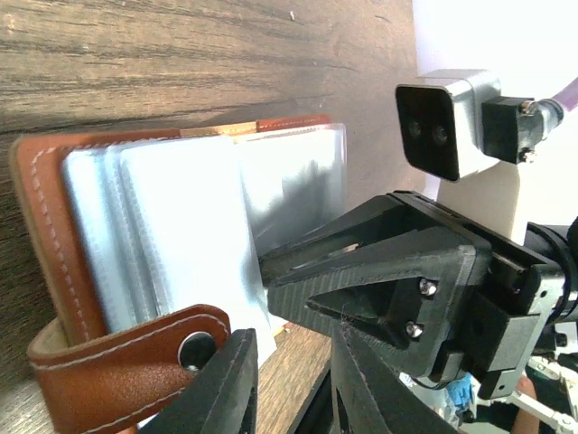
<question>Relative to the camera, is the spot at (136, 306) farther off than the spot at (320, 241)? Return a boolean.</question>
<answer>False</answer>
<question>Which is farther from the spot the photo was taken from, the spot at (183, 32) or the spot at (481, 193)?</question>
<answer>The spot at (481, 193).</answer>
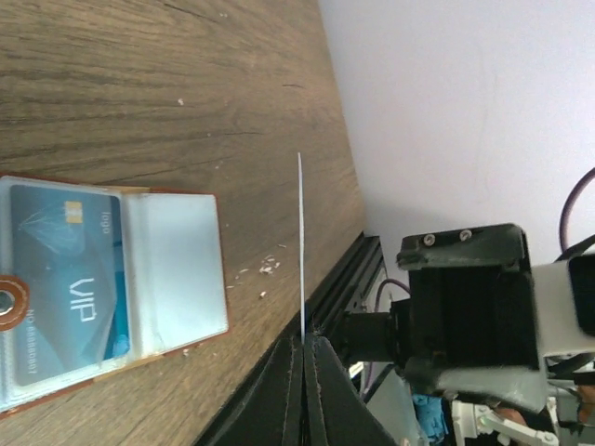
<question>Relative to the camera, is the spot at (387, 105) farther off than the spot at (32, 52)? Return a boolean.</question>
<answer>True</answer>
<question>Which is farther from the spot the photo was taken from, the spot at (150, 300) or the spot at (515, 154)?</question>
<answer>The spot at (515, 154).</answer>
